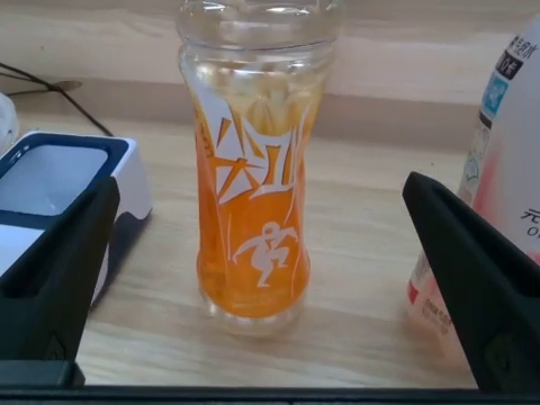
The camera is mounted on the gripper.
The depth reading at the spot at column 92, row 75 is 22.3 inches.
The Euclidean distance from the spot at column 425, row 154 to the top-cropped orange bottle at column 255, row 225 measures 11.6 inches.
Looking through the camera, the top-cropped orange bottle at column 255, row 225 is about 6.5 inches away.
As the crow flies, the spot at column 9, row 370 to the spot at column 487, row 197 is 6.6 inches.
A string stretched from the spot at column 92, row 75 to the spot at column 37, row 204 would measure 17.0 inches.
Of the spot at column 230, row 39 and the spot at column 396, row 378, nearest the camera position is the spot at column 230, row 39.
